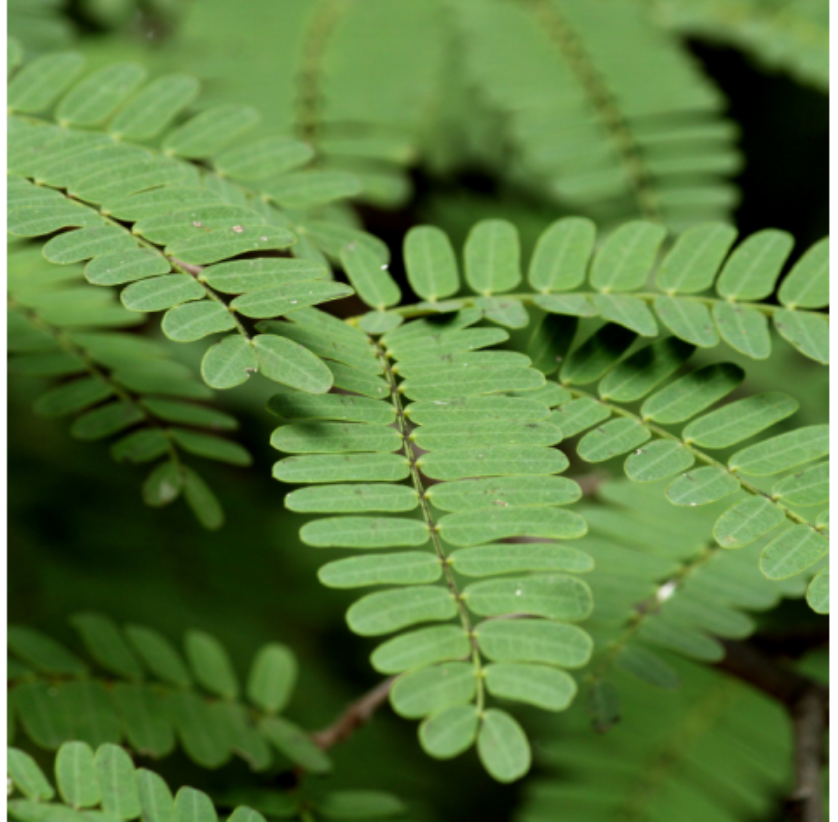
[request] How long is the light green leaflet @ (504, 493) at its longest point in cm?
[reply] 1.8 centimeters.
